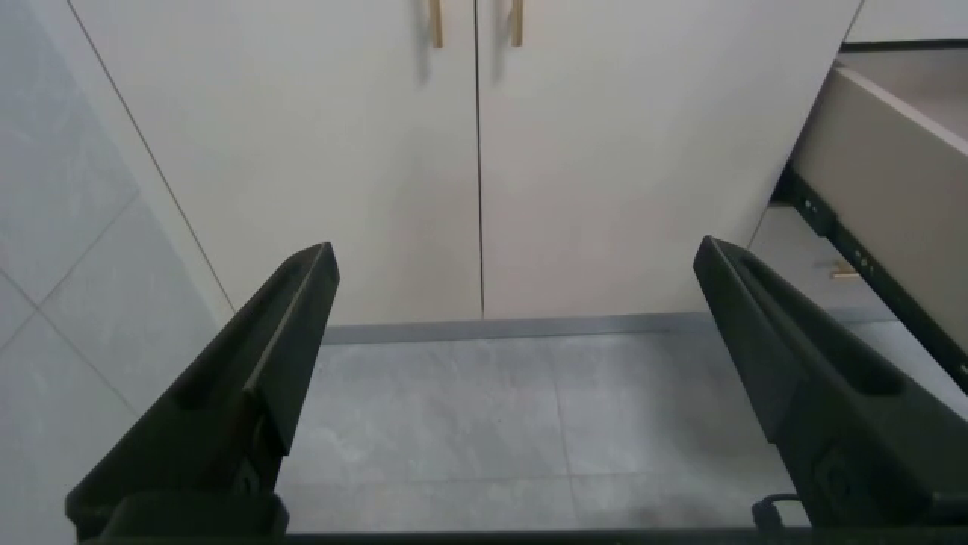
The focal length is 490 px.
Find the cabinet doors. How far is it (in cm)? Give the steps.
Location: (484, 152)
Opposite edges: (481, 159), (785, 159)
Apparent span = 785 - 481 = 304 px
Real span ≈ 41.4 cm
Depth = focal length × real span / apparent span = 490 × 41.4 / 304 = 66.7 cm
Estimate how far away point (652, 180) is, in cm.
67.9
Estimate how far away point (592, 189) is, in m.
0.686
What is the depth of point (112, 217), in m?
0.580
